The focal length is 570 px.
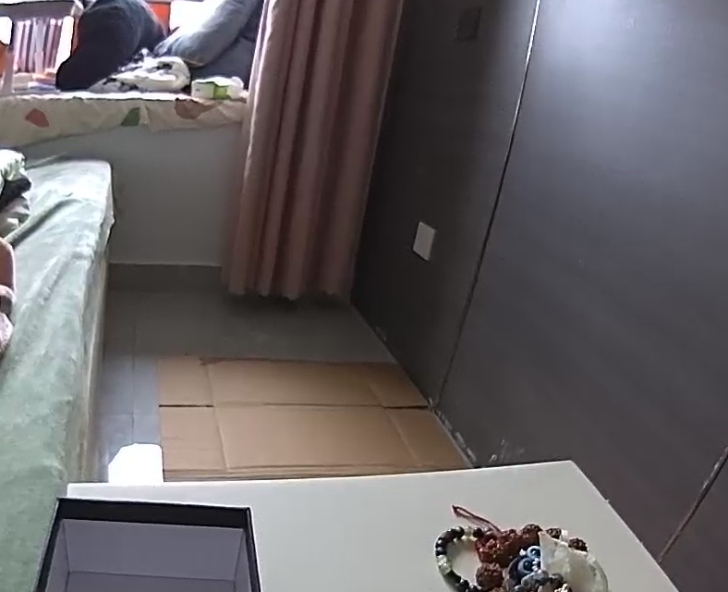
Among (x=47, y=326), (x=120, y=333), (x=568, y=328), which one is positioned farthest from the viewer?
(x=120, y=333)

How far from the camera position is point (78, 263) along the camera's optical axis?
0.73 m

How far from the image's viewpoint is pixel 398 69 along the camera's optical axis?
66.79 inches

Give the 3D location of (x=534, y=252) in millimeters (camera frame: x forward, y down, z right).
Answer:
(1098, -99, 336)

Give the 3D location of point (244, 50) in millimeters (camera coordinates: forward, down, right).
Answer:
(1740, -832, -346)

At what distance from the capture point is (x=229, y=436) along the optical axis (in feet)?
3.67

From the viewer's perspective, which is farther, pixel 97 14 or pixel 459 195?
pixel 97 14

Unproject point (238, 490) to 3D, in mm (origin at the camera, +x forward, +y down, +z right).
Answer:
(360, 130, -84)

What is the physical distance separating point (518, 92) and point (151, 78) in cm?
110.3

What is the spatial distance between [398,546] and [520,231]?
90.6 centimetres

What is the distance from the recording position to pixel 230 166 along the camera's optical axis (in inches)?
66.32

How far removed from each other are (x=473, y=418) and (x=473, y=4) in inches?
40.39

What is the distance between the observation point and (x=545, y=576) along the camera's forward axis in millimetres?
304

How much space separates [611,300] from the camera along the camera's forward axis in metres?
0.90

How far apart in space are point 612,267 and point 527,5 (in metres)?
0.63

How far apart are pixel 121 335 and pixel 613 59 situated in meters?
1.34

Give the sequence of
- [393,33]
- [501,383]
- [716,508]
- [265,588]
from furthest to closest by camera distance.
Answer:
[393,33] > [501,383] > [716,508] > [265,588]

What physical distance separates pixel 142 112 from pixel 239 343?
0.75m

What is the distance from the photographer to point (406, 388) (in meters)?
1.47

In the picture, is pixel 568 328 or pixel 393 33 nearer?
pixel 568 328

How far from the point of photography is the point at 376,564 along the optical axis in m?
0.33

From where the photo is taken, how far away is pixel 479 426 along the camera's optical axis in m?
1.21

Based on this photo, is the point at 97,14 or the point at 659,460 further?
the point at 97,14
